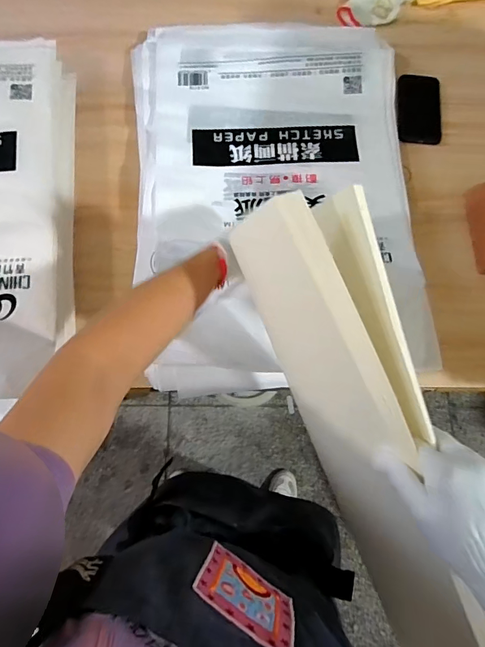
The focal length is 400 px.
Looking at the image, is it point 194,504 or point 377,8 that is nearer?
point 194,504

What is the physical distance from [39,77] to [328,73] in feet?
1.607

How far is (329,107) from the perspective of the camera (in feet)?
2.295

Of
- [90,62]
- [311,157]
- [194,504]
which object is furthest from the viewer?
[90,62]

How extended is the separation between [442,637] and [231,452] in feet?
3.187

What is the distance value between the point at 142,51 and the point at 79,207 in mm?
331

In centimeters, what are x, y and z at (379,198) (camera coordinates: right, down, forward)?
(22.5, -20.4, 65.0)

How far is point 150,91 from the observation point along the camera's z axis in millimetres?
698

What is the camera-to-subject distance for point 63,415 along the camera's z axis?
327mm

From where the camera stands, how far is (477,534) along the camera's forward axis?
0.973ft

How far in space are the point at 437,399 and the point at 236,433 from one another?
745 mm

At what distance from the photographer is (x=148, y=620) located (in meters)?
0.238

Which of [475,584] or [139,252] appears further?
[139,252]

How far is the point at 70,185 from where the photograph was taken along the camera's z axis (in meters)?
0.642

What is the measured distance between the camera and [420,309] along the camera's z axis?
60.8 centimetres

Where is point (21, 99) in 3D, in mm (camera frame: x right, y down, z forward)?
(-355, -358, 636)

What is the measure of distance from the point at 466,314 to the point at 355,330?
41.7 cm

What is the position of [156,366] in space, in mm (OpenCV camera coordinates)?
(-127, 64, 584)

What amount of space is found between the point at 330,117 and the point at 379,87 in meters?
0.104

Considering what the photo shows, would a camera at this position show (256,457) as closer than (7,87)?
No

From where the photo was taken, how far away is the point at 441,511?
1.035 feet

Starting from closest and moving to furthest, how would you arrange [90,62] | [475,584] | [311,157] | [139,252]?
[475,584], [139,252], [311,157], [90,62]

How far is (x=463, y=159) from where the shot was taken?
0.716m
